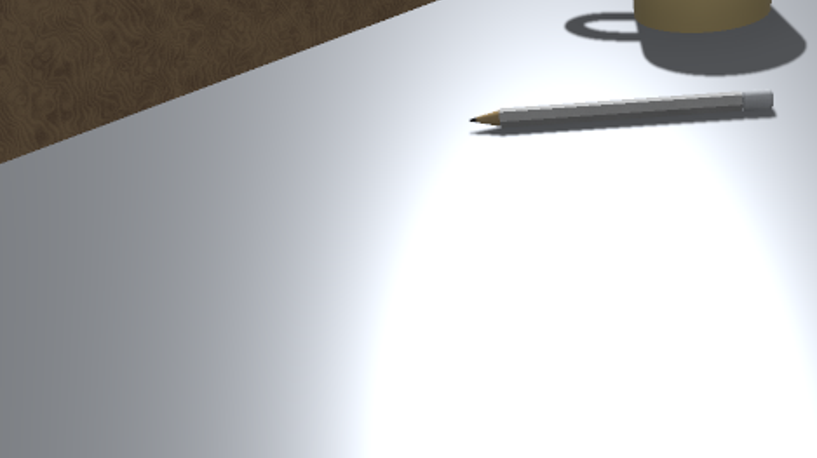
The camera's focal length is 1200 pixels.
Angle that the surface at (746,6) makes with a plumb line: 2°
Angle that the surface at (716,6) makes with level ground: 88°
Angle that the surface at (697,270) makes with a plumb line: 90°
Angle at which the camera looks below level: 27°
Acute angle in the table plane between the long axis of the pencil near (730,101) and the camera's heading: 79°
